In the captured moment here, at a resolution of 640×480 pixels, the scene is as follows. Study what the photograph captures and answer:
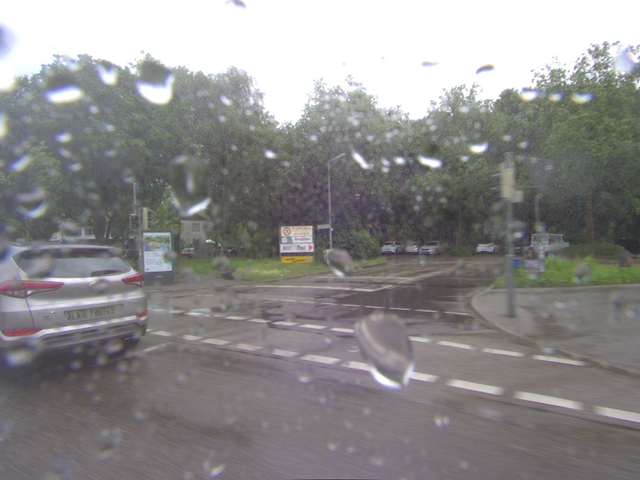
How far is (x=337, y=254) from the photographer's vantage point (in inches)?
1198

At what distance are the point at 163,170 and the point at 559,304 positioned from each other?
89.1 ft

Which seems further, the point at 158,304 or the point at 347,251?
the point at 347,251

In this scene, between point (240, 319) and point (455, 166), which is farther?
point (455, 166)

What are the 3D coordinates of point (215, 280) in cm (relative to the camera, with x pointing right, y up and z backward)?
(-508, -187, -1921)

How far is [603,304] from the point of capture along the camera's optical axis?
9.02m

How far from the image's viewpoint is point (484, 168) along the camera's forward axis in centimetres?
3629

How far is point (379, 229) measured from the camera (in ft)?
219

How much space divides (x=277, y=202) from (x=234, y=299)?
74.5 feet

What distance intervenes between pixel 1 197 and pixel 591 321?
97.1ft

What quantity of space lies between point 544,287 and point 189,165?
92.7 feet

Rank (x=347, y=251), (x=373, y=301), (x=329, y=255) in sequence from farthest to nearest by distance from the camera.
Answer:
(x=347, y=251) > (x=329, y=255) > (x=373, y=301)

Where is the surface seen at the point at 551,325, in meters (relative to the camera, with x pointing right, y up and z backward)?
(4.45, -1.58, -7.38)

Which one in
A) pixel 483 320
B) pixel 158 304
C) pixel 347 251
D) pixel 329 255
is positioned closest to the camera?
pixel 158 304

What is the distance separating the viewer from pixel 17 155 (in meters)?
24.0

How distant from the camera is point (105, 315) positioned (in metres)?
4.73

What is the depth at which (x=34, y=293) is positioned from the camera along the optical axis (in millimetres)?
4284

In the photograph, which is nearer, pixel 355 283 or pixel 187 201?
pixel 355 283

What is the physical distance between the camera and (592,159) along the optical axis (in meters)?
30.6

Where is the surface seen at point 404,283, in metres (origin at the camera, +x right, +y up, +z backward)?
(3.32, -1.63, -15.26)

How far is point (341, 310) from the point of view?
960 centimetres

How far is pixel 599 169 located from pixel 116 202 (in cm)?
3625

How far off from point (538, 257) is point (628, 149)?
23461mm
